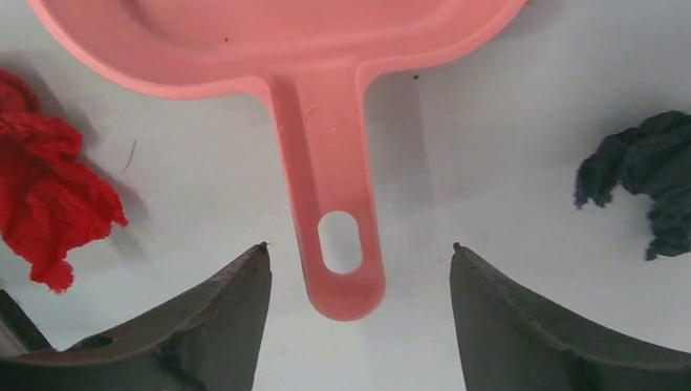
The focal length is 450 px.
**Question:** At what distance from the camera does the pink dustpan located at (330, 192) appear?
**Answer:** Around 14.5 centimeters.

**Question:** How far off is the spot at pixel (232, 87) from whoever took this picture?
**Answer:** Around 12.7 centimeters.

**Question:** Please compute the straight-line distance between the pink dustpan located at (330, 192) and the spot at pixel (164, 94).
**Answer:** Around 5.6 centimeters.

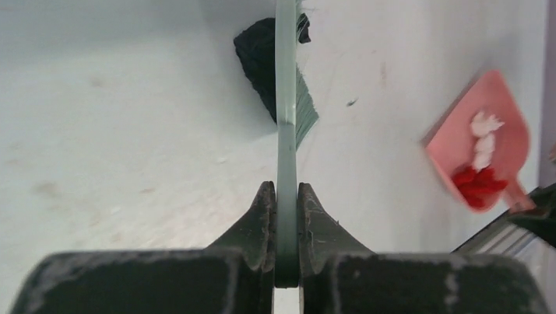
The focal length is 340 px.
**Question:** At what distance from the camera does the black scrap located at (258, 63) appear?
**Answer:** Around 24.1 centimeters.

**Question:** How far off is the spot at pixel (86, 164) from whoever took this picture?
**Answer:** Around 21.3 centimeters.

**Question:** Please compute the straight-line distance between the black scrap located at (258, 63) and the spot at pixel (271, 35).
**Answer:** Around 2.2 centimeters.

